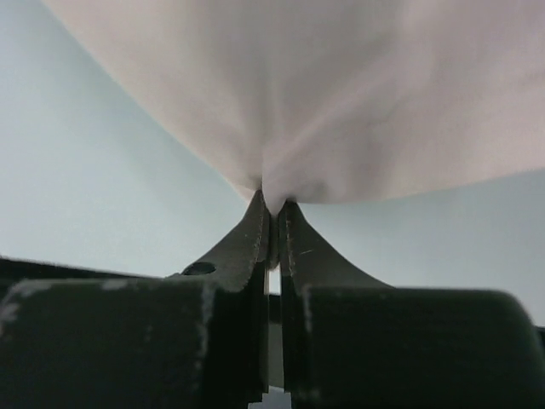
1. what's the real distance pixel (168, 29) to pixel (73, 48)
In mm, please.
42 mm
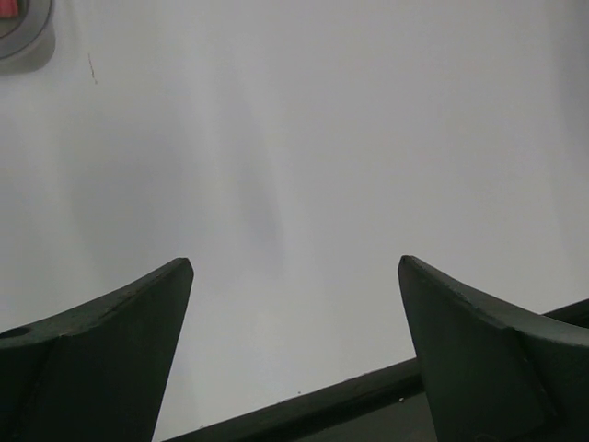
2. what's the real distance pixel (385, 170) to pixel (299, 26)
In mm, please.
155 mm
